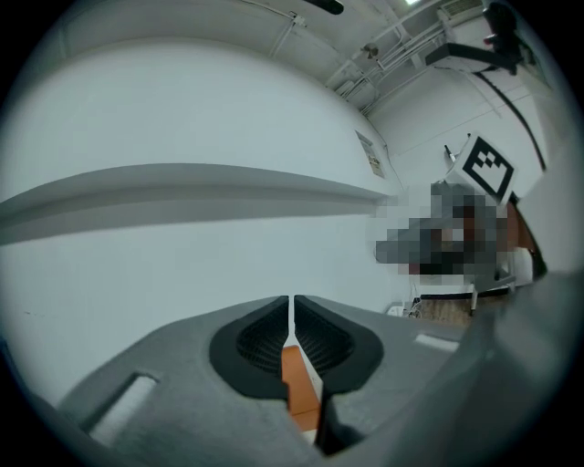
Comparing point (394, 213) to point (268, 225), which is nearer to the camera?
point (268, 225)

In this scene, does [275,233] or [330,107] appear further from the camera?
[330,107]

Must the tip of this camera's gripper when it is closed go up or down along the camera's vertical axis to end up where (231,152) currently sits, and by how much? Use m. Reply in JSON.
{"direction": "up", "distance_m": 0.326}

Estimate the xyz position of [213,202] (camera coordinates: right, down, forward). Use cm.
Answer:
(-31.5, -11.9, 50.6)

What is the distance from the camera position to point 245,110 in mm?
469

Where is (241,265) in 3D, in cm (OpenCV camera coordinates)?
(-20.4, 13.5, 52.5)

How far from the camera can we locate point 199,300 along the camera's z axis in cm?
42.1

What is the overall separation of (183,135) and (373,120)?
2.344 metres

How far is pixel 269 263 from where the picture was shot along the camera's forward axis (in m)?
0.590

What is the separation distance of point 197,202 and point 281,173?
0.353 meters

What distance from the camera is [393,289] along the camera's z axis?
1150 mm

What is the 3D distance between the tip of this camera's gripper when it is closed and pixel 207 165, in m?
0.463

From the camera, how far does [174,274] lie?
392mm

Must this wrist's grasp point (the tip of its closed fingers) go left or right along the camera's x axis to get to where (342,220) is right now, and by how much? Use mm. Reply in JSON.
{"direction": "right", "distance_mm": 336}

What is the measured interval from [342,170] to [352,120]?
937 mm

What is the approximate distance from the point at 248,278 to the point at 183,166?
0.467 m

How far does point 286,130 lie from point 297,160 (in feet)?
0.572

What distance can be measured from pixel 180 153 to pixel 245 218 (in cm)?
34.1

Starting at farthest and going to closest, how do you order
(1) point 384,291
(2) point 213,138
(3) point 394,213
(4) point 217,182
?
1. (3) point 394,213
2. (1) point 384,291
3. (4) point 217,182
4. (2) point 213,138

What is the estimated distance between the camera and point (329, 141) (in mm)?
755

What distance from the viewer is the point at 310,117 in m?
0.716

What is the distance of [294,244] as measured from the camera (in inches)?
26.38

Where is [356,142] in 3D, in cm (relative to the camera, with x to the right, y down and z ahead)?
(54.8, -76.8, 99.5)

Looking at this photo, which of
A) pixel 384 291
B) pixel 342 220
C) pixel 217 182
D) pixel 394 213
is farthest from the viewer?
pixel 394 213

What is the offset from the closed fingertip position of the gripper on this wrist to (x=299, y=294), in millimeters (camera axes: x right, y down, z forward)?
(29, 250, 530)

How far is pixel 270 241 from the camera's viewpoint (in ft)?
1.996

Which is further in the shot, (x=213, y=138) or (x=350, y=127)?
(x=350, y=127)
